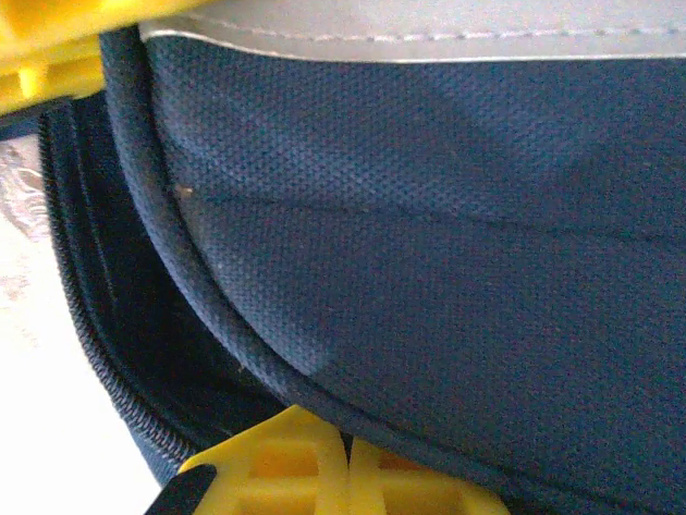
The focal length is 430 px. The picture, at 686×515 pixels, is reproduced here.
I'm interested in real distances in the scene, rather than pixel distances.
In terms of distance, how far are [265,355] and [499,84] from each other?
60mm

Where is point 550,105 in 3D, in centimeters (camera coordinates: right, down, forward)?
(3.4, -2.5, 7.0)

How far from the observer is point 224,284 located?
0.070 metres

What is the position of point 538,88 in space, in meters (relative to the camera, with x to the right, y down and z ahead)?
(0.033, -0.028, 0.070)

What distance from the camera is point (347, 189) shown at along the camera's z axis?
70mm

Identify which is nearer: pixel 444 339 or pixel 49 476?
pixel 444 339

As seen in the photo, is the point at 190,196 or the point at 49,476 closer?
the point at 190,196

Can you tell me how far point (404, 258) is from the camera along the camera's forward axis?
0.238 ft

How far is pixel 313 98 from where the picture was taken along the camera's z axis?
0.068 meters

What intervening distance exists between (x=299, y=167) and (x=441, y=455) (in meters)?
0.048

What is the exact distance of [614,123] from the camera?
0.233ft

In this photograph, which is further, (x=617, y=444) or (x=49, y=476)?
(x=49, y=476)

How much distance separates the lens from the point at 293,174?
68 mm

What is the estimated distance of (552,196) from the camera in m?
0.071

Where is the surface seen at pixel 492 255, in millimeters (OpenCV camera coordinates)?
(26, 0, 73)

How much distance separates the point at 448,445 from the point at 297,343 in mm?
28

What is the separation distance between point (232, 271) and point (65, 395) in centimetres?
12.6

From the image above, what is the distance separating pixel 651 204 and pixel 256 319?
69 mm

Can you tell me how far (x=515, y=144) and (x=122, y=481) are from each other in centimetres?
16.6

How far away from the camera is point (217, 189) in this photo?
6.9 centimetres

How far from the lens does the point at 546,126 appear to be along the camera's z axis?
0.230 feet
